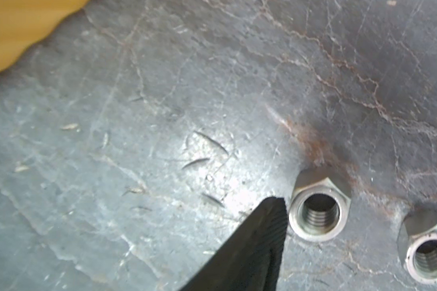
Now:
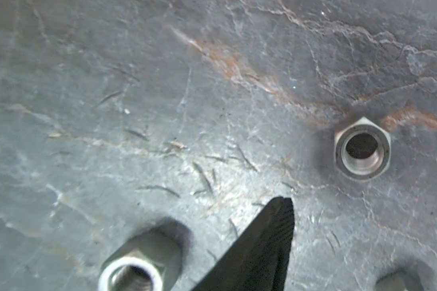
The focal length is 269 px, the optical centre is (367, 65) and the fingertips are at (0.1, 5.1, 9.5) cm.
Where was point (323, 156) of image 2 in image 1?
[386, 244]
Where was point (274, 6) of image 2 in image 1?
[367, 100]
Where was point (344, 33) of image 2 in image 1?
[428, 134]
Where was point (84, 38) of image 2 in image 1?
[181, 103]
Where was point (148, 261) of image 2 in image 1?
out of view
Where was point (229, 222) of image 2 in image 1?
out of view
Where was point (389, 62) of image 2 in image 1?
out of view
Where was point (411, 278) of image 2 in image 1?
out of view
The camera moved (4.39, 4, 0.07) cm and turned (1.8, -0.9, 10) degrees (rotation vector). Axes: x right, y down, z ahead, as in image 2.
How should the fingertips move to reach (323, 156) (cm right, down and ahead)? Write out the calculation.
Same point in image 1: (386, 244)
Lens distortion: small
Without the rotation = (386, 244) rotated by (-1.8, 0.9, -10) degrees = (423, 250)
Disparity in x = 423 − 323 = 100 px
Pixels from centre = 423 − 367 = 56 px
Depth = (focal length × move right − pixels from centre × move ahead) ÷ disparity = (269 × 4.39 − 56 × 0.07) ÷ 100 = (1180.91 − 3.92) ÷ 100 = 1176.99 ÷ 100 = 11.8 cm
Right of the camera ≈ -1.9 cm
Down from the camera ≈ 3.7 cm
Offset = (right, down, depth) − fingertips = (-1.9, 3.7, 11.8) − (0.1, 5.1, 9.5) = (-2.0, -1.4, 2.3) cm
Between the fingers? no
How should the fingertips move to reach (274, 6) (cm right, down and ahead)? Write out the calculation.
Same point in image 1: (367, 100)
Lens distortion: small
Without the rotation = (367, 100) rotated by (-1.8, 0.9, -10) degrees = (378, 108)
Disparity in x = 378 − 274 = 104 px
Pixels from centre = 378 − 367 = 11 px
Depth = (focal length × move right − pixels from centre × move ahead) ÷ disparity = (269 × 4.39 − 11 × 0.07) ÷ 104 = (1180.91 − 0.77) ÷ 104 = 1180.14 ÷ 104 = 11.3 cm
Right of the camera ≈ -3.9 cm
Down from the camera ≈ -2.3 cm
Offset = (right, down, depth) − fingertips = (-3.9, -2.3, 11.3) − (0.1, 5.1, 9.5) = (-4.0, -7.4, 1.8) cm
Between the fingers? no
